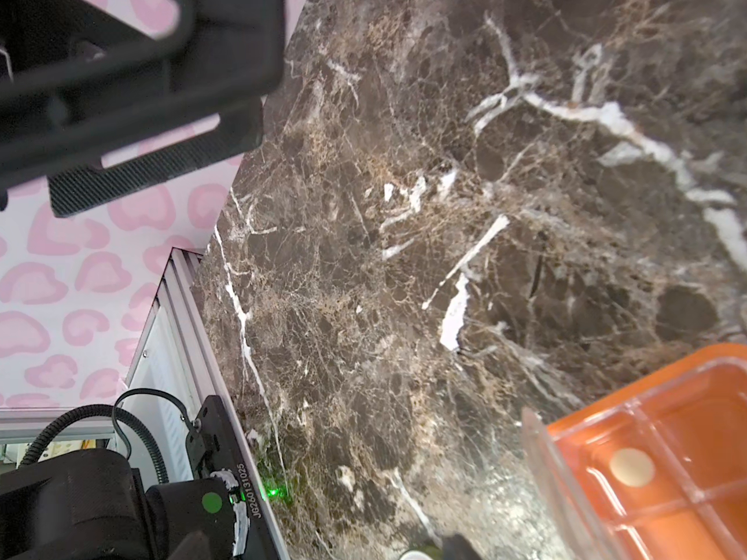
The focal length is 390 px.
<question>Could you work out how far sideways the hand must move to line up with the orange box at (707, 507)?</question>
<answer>About 111 mm right, I think.</answer>
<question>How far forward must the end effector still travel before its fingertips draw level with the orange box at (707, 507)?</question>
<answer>17 mm in the pointing direction.</answer>
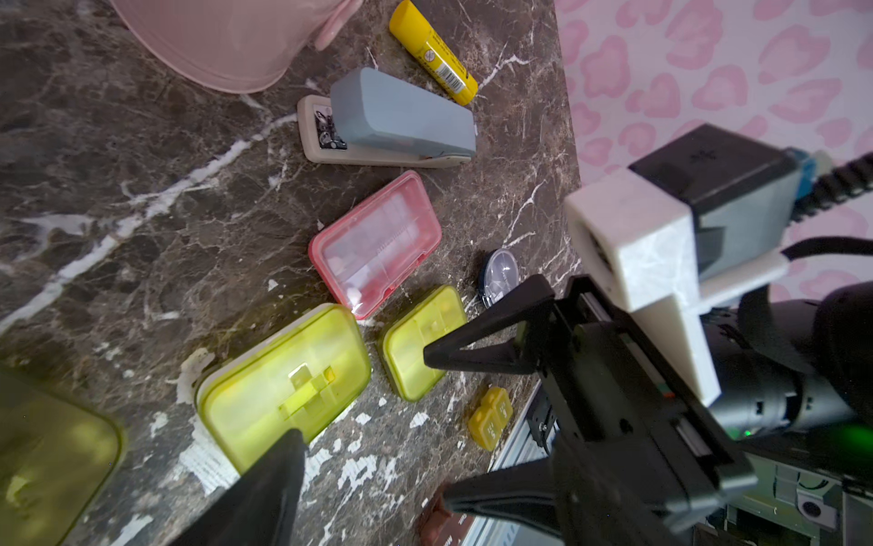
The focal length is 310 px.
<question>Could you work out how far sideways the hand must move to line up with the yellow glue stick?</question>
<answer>About 6 mm right, I think.</answer>
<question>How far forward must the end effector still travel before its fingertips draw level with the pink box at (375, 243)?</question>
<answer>153 mm in the pointing direction.</answer>
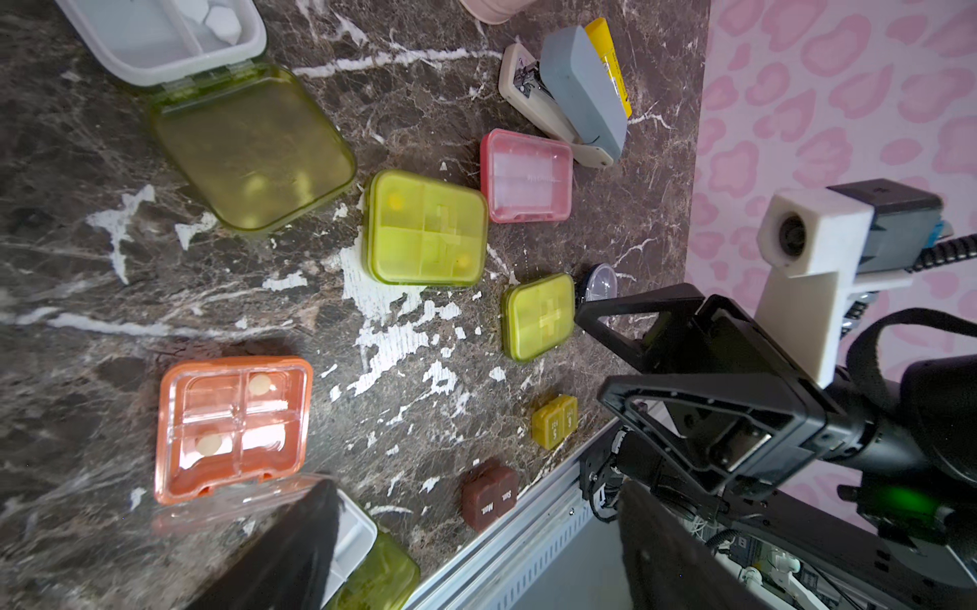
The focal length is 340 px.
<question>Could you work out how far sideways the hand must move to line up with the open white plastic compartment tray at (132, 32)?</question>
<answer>About 142 mm left, I think.</answer>
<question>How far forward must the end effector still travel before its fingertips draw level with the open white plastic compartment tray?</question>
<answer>110 mm in the pointing direction.</answer>
